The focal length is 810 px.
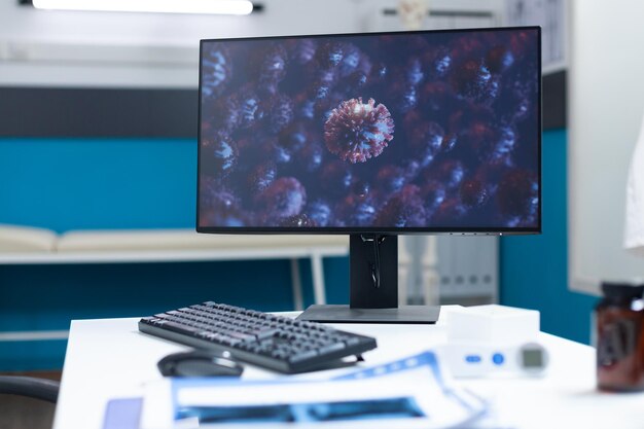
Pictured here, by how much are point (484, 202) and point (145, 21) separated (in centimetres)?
259

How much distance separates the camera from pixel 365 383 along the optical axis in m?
0.69

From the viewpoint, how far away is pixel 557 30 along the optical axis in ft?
10.4

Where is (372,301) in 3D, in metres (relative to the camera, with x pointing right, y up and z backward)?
(0.08, -0.14, -1.31)

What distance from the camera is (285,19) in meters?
3.60

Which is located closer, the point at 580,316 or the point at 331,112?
the point at 331,112

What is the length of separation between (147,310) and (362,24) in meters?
1.59

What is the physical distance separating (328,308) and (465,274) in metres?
2.43

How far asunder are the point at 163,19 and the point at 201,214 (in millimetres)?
2379

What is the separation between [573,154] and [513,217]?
181cm

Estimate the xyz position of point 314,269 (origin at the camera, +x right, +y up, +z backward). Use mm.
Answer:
(-27, -193, -2871)

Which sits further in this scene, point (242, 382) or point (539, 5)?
point (539, 5)

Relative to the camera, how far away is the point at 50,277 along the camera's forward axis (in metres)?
3.25

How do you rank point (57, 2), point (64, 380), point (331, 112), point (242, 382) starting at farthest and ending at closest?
point (57, 2)
point (331, 112)
point (64, 380)
point (242, 382)

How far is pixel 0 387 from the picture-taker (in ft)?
3.45

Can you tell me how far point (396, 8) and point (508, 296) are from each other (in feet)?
4.57

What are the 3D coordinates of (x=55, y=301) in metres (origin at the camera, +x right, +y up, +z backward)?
(-1.07, -0.35, -3.25)

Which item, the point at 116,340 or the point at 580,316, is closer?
the point at 116,340

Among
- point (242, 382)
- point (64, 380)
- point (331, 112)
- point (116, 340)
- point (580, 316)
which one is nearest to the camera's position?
point (242, 382)

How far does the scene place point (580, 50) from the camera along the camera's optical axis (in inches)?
115

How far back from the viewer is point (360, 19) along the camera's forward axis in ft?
12.0

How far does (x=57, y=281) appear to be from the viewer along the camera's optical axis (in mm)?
3252

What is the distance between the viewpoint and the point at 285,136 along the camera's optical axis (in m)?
1.30
